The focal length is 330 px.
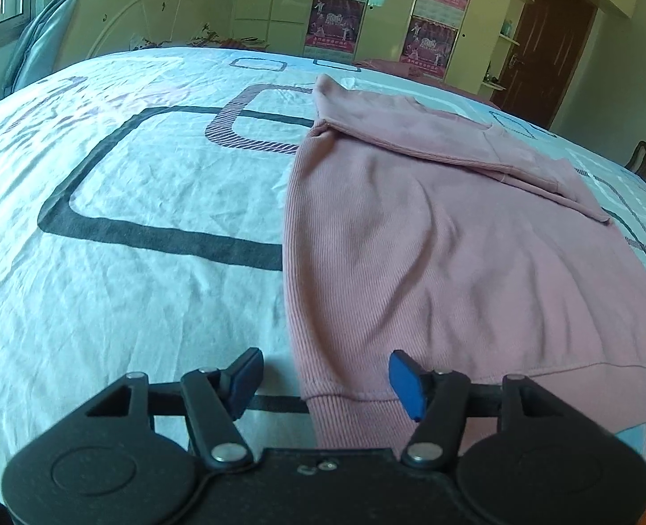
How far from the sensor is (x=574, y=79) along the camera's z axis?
7.879 feet

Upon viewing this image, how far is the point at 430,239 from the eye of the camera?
0.244 m

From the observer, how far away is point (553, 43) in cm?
220.2

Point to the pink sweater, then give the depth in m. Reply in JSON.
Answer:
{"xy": [448, 262], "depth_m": 0.227}

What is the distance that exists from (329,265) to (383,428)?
0.102m

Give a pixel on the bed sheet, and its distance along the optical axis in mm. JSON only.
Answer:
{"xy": [127, 244], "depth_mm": 184}

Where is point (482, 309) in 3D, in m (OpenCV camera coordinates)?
(0.105, 0.030, 0.199)

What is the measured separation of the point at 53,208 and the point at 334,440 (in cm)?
25.2

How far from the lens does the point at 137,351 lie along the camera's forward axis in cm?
13.9

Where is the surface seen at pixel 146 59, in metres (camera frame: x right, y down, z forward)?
(-0.365, -0.425, 0.524)

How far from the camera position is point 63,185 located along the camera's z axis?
21.2 cm

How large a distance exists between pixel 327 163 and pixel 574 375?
265 mm

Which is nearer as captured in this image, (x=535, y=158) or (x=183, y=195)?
(x=183, y=195)

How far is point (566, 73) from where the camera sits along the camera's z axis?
239.3cm

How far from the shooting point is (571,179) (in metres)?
0.458

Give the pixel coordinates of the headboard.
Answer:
[127, 25]

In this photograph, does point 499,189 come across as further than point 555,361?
Yes

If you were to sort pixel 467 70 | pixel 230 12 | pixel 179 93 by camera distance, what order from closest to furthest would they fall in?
1. pixel 179 93
2. pixel 230 12
3. pixel 467 70

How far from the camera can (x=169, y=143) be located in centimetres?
28.4

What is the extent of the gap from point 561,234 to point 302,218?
0.965 ft
